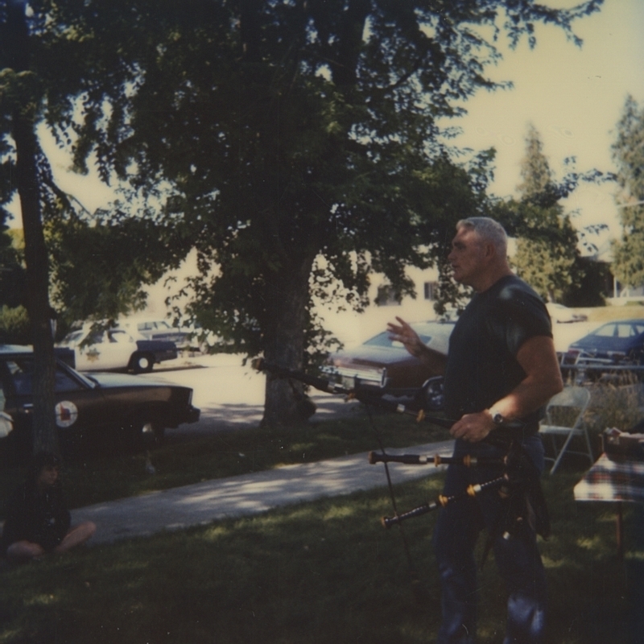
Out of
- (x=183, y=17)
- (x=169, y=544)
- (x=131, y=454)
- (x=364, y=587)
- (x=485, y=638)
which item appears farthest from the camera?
(x=131, y=454)

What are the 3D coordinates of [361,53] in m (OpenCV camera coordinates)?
(0.33, -2.25, 6.16)

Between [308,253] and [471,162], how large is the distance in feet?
6.81

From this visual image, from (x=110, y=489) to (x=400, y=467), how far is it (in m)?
2.86

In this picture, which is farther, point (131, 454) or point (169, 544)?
point (131, 454)

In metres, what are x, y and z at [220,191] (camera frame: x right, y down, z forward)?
(-0.80, -1.04, 5.86)

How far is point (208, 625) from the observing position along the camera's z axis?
11.7 feet

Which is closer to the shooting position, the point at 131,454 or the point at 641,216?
the point at 131,454

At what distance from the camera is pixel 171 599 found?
3.88 m

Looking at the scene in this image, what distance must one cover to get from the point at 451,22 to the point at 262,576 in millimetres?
4687

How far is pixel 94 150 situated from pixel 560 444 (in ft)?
17.7

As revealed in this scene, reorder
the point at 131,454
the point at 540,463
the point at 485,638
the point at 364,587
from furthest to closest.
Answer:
the point at 131,454, the point at 364,587, the point at 485,638, the point at 540,463

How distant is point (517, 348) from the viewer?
102 inches

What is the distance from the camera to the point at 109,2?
5488mm

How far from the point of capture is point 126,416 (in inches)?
270

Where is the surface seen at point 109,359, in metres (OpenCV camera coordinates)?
(-1.97, 0.35, 6.80)

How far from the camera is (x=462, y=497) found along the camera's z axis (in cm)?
281

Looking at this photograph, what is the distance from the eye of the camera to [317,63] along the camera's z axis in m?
5.88

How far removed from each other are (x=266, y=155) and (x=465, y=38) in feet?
6.99

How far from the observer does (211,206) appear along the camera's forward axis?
589cm

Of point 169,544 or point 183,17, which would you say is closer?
point 169,544

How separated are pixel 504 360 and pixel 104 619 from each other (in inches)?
93.6

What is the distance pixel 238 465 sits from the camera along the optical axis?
23.9ft
